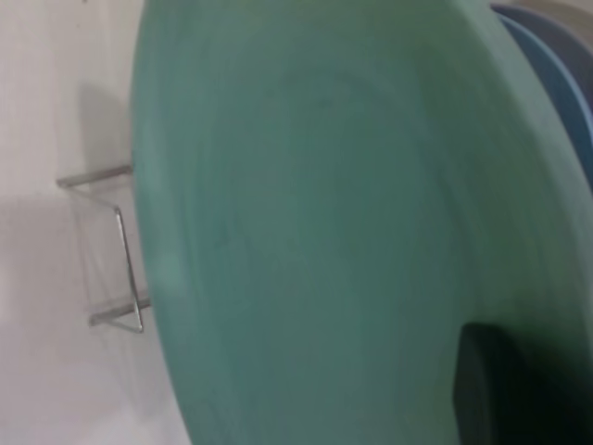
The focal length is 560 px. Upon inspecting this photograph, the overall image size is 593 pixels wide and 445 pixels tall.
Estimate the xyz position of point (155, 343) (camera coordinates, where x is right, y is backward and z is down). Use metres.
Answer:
(-0.089, -0.371, 0.076)

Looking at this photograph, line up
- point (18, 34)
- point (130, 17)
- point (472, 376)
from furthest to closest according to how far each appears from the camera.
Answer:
point (130, 17) > point (18, 34) > point (472, 376)

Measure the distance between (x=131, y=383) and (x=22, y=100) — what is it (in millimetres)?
184

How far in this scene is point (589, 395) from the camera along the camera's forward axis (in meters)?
0.097

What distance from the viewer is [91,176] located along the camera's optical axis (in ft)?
1.138

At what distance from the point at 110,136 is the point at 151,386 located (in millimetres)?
163

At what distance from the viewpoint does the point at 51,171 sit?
336 millimetres

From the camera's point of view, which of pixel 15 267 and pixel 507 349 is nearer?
pixel 507 349

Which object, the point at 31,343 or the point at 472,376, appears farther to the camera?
the point at 31,343

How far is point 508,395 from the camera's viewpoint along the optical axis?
0.313 feet

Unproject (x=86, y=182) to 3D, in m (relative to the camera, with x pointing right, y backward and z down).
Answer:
(-0.125, -0.346, -0.027)

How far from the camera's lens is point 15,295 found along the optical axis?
1.075ft

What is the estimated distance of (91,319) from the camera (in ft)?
1.147

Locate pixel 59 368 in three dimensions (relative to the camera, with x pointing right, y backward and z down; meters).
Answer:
(-0.139, -0.341, 0.085)

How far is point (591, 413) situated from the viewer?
0.092 m

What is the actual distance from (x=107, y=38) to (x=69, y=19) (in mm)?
23

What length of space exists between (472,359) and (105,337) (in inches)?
11.37

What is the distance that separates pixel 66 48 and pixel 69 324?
0.541ft

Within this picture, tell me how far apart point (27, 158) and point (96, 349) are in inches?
4.79

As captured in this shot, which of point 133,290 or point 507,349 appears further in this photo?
point 133,290

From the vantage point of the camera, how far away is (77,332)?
1.134 feet

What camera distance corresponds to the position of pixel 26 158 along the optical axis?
32.9 cm

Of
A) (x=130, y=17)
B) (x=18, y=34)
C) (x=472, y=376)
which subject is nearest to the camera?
(x=472, y=376)
